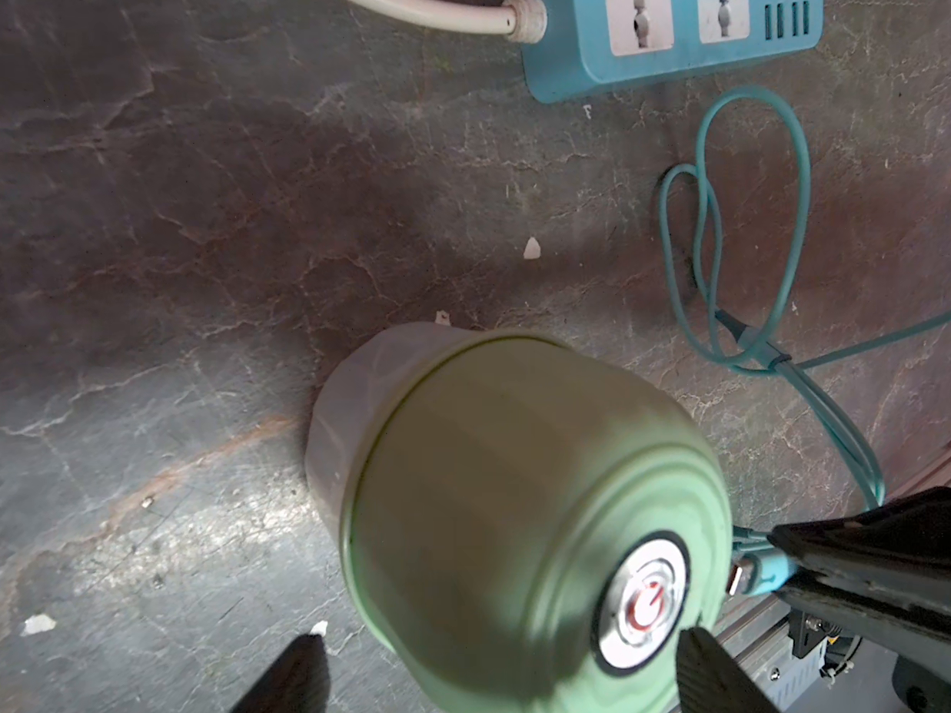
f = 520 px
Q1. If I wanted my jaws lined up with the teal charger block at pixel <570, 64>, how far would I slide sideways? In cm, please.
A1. right 2.4cm

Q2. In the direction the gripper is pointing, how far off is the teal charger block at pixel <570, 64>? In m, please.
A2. approximately 0.140m

